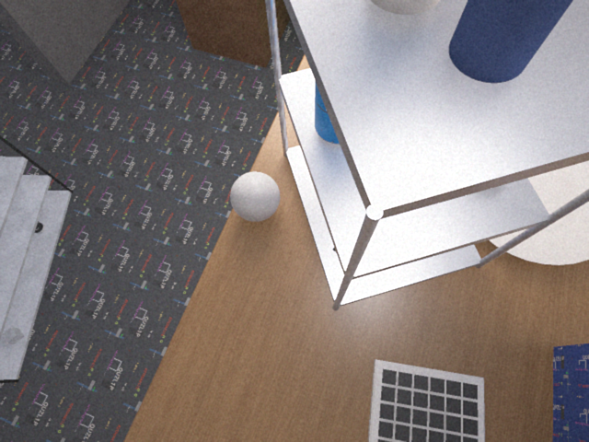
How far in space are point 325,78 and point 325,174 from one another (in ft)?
0.510

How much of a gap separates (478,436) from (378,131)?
398 mm

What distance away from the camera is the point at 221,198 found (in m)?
1.513

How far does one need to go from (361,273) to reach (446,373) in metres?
0.213

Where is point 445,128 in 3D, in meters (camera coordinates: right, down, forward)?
(0.089, -0.054, 0.221)

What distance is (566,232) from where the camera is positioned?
524 millimetres

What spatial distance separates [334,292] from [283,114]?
9.57 inches

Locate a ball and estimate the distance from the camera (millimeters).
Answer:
[255,196], 496 millimeters

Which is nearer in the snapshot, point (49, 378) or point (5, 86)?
point (49, 378)

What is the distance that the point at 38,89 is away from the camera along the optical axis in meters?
1.756

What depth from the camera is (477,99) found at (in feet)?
0.747

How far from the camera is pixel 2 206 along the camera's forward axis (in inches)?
48.37

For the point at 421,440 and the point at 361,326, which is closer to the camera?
the point at 421,440

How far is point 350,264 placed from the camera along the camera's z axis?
29.3 centimetres

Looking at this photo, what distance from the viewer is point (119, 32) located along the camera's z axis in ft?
6.148

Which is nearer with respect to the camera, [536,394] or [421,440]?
[421,440]

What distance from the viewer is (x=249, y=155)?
1583 mm

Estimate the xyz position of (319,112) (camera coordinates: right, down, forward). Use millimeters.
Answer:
(24, -105, 365)
